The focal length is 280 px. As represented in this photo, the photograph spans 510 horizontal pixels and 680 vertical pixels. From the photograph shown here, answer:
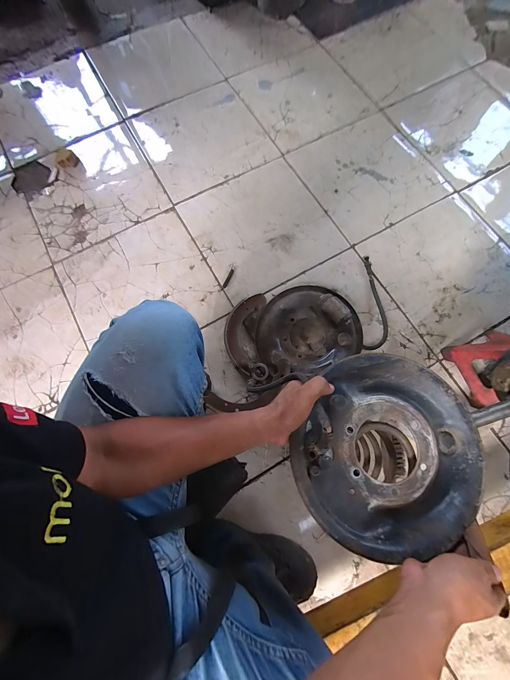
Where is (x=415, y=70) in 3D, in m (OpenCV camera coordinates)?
(0.559, -0.937, 0.965)

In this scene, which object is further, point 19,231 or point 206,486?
point 19,231

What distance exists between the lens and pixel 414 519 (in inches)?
15.27

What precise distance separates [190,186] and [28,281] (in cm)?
55.4

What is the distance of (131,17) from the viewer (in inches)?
35.32

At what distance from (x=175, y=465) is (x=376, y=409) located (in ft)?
0.96

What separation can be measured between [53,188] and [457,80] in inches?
54.82

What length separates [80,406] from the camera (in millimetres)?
337

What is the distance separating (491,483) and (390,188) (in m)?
0.86

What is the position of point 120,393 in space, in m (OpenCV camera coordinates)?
(-0.162, 0.064, 0.335)

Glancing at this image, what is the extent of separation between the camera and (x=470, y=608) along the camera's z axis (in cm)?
28.0

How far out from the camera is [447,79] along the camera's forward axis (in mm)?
958

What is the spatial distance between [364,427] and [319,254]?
1.835 ft

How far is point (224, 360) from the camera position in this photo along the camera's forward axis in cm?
75.3

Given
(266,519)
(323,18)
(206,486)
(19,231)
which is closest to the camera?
(206,486)

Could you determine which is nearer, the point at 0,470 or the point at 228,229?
the point at 0,470

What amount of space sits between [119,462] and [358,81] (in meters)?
1.29

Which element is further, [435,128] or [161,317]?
[435,128]

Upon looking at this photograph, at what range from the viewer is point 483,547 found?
1.158ft

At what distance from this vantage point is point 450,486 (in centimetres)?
39.8

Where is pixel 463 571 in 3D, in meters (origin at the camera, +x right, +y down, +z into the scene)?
(0.225, 0.251, 0.301)

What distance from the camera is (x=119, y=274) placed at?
823 mm

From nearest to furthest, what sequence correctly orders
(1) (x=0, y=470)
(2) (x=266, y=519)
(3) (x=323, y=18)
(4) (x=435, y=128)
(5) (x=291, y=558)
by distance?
1. (1) (x=0, y=470)
2. (5) (x=291, y=558)
3. (2) (x=266, y=519)
4. (4) (x=435, y=128)
5. (3) (x=323, y=18)
